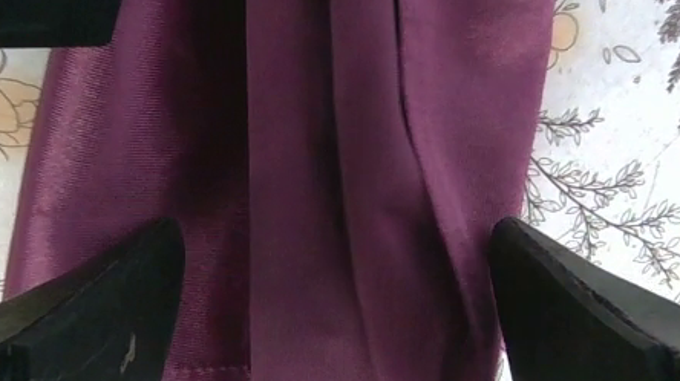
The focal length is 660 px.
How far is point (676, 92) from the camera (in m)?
0.188
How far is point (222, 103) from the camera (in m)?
0.146
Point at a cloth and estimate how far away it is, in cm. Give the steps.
Location: (297, 109)
Edges: (48, 72), (528, 153)
Size in pixels = √((528 − 48)² + (153 − 72)²) = 487 px
Actual size ≈ 10.6 cm
Depth = focal length × actual size ÷ size in pixels = 660 × 10.6 ÷ 487 = 14.4 cm
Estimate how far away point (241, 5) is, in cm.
14.2
